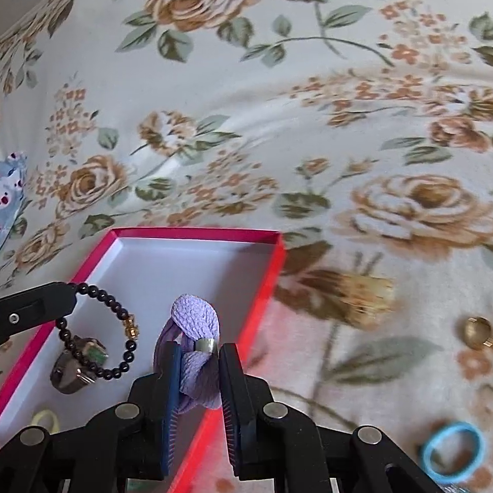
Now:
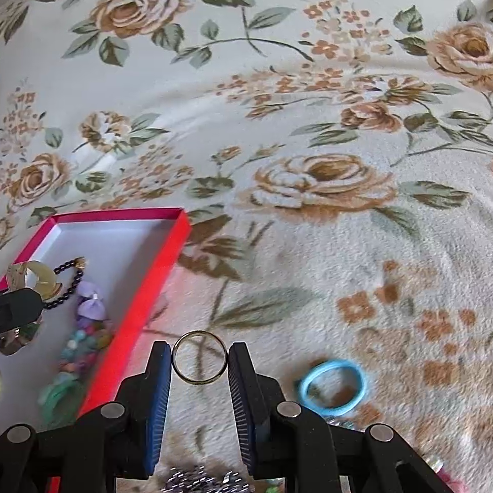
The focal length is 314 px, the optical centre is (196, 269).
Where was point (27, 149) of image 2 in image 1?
[77, 150]
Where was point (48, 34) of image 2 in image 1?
[98, 26]
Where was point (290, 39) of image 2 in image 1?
[368, 41]
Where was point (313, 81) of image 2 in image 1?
[394, 88]
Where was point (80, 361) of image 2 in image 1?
hidden
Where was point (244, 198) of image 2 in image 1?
[344, 223]
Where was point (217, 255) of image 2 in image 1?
[320, 290]
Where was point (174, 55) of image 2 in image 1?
[242, 52]
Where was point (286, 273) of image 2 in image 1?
[402, 319]
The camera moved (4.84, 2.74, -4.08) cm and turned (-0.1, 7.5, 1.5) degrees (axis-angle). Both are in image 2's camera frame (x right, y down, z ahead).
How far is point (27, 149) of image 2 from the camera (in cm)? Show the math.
Match in image 1: (77, 150)
Lens distortion: too large to triangulate
Estimated depth ≈ 55.6 cm
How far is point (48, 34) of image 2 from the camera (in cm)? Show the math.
Match in image 1: (98, 26)
Lens distortion: too large to triangulate
Estimated depth ≈ 42.4 cm
